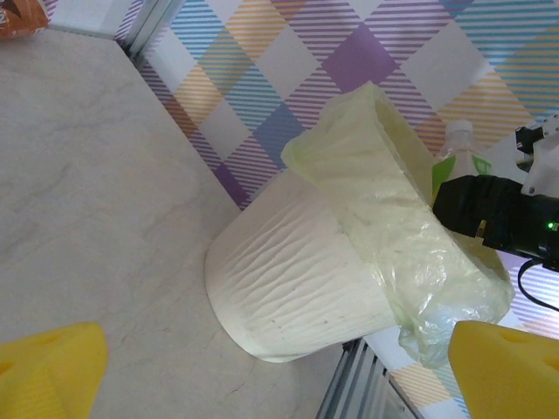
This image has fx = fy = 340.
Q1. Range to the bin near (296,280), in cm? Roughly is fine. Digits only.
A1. 37

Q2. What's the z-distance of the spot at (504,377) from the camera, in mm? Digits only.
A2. 73

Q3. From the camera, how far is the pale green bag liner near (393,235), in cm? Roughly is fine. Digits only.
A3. 29

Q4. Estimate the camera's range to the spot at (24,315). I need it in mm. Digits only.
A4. 302

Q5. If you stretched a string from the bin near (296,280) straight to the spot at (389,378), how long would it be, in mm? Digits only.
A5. 428

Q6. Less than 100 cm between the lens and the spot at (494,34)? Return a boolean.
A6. True

